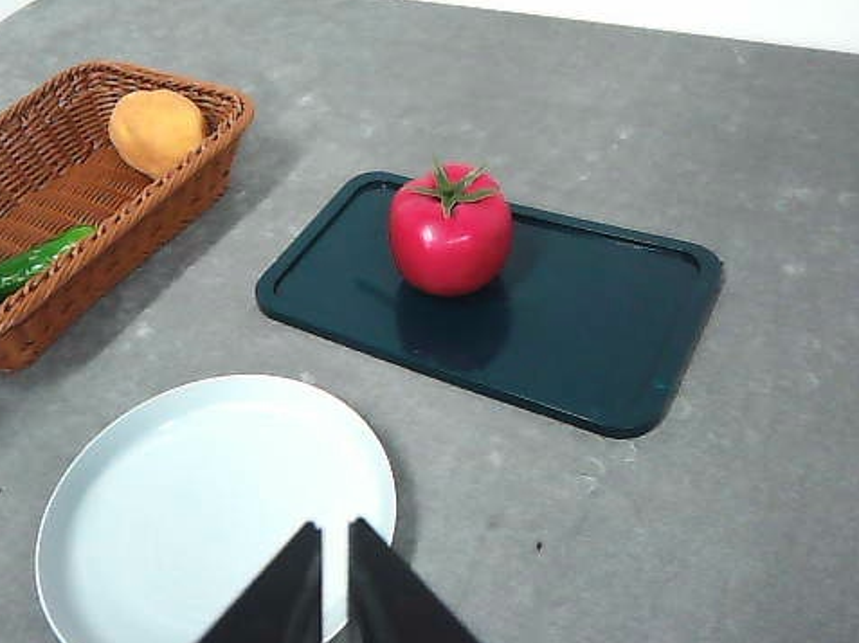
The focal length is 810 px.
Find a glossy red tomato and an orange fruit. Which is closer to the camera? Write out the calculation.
Glossy red tomato: at (451, 233), depth ≈ 46.6 cm
Orange fruit: at (159, 128), depth ≈ 58.5 cm
Depths: 46.6 < 58.5
Closer to the camera: glossy red tomato
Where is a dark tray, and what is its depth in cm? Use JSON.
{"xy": [586, 337], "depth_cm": 47.9}
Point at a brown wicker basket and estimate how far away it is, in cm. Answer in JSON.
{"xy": [11, 195], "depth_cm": 63.8}
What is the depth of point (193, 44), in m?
0.811
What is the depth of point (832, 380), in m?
0.440
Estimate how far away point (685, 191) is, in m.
0.562
